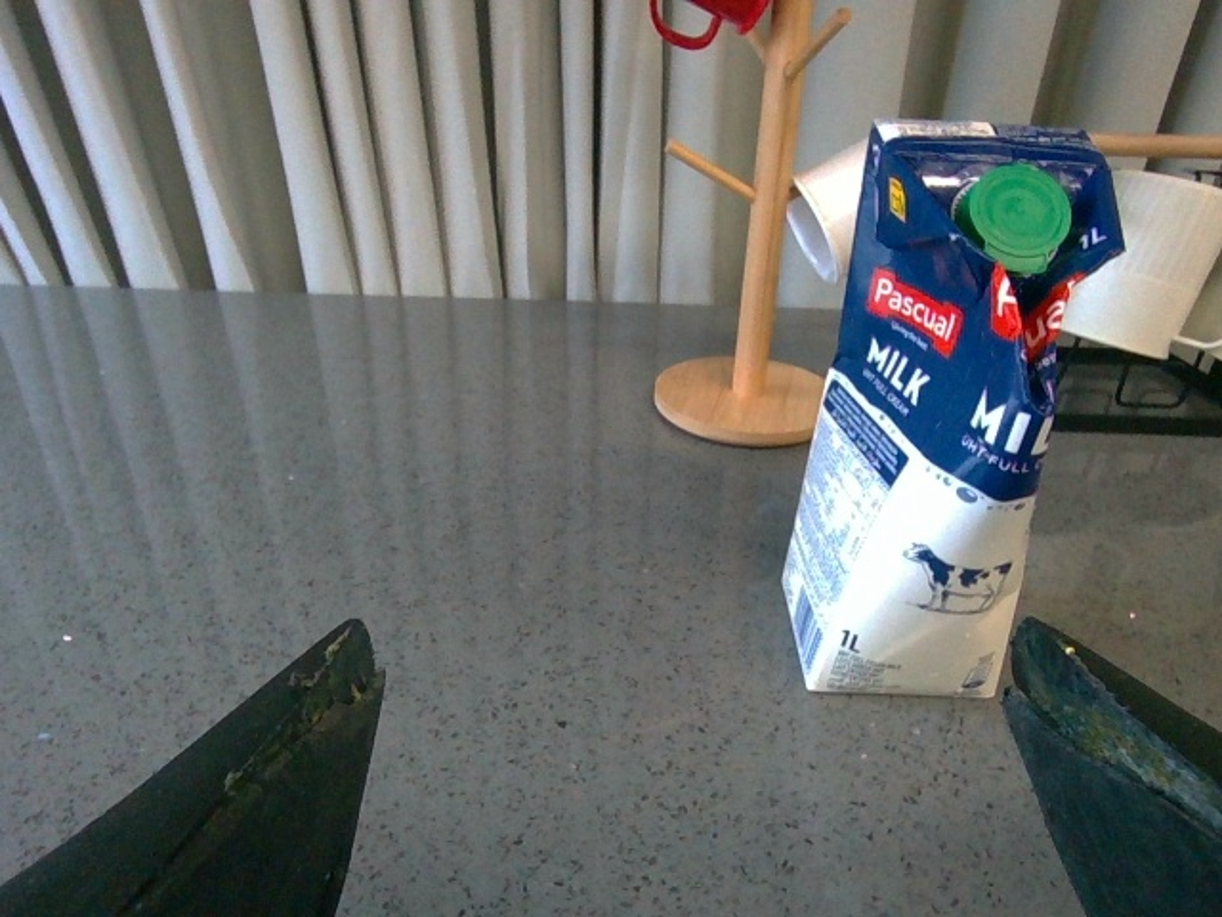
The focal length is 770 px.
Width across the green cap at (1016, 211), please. Close to 1.2 in.
